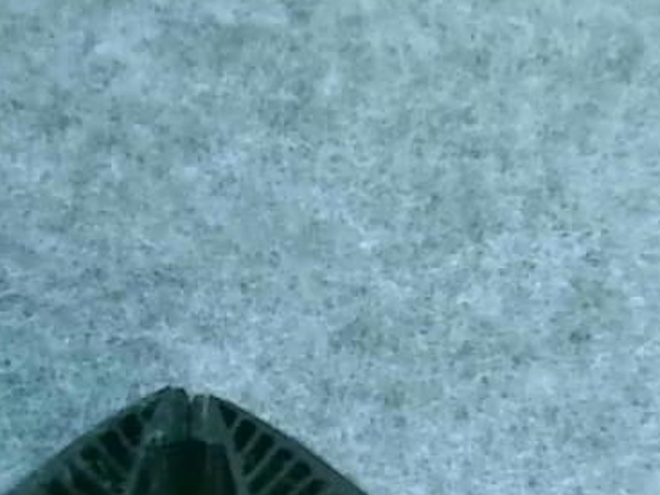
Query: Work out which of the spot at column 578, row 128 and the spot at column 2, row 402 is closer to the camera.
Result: the spot at column 2, row 402
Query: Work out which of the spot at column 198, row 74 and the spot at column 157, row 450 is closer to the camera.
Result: the spot at column 157, row 450
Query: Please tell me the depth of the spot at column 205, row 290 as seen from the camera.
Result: about 145 millimetres
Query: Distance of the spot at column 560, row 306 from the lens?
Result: about 156 millimetres
